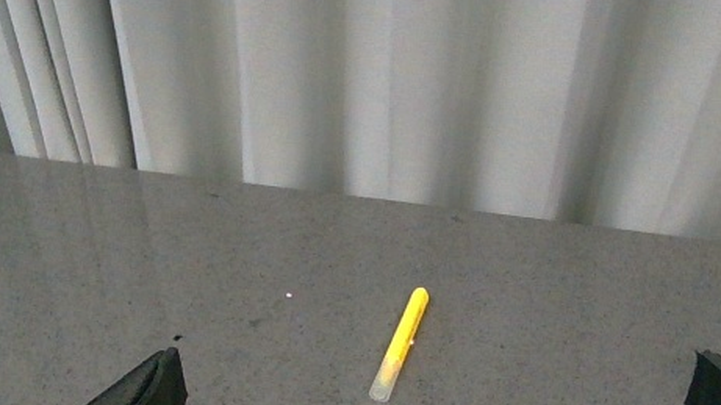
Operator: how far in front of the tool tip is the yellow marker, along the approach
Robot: 313 millimetres.
